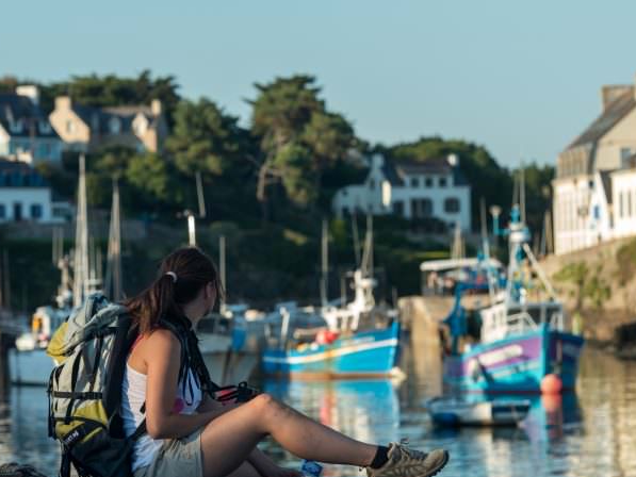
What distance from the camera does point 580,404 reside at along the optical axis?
43.2 metres

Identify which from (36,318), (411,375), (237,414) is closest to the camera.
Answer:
(237,414)

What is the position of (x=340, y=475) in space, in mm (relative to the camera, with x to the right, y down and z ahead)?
(345, 3658, 28233)

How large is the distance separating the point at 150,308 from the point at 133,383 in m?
0.46

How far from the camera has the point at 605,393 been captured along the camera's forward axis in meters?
45.7

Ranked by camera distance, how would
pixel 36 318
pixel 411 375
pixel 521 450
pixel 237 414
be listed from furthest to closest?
pixel 36 318 > pixel 411 375 > pixel 521 450 > pixel 237 414

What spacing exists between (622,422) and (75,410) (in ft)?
94.8

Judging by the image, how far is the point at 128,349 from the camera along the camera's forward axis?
986 centimetres

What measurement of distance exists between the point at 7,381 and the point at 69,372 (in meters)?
49.3

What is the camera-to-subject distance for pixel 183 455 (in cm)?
983

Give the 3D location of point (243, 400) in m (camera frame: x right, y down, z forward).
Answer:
(-0.44, 0.95, 10.74)

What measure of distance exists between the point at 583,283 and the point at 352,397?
2472cm

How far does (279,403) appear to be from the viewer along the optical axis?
9.77 meters

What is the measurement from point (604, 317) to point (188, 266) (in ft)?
203

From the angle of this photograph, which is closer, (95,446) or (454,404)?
(95,446)

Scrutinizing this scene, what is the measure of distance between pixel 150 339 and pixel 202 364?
1.77 feet

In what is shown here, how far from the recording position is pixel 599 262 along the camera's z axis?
72.0 meters

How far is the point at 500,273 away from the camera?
69.9m

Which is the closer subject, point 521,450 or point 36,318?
point 521,450

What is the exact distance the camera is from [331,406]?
151 ft

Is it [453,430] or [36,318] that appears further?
[36,318]

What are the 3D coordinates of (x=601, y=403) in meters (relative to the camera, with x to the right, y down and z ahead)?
(6.63, 3.85, 42.70)

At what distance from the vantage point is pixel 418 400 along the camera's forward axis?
46411 millimetres
